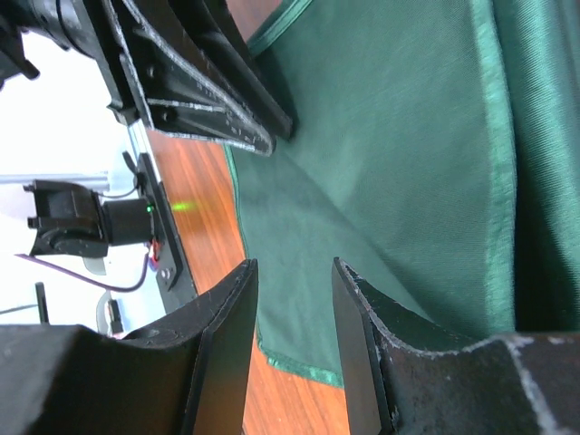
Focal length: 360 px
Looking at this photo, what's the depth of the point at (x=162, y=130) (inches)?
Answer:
I'd estimate 8.7 in.
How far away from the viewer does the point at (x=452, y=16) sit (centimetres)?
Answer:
About 14.2 cm.
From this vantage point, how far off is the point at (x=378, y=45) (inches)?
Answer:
6.8 in from the camera.
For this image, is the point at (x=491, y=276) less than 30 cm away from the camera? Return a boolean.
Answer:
true
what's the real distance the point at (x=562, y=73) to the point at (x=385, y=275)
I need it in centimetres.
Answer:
About 11.0 cm apart.
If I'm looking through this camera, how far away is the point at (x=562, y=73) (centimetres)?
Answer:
That's 11.6 cm.
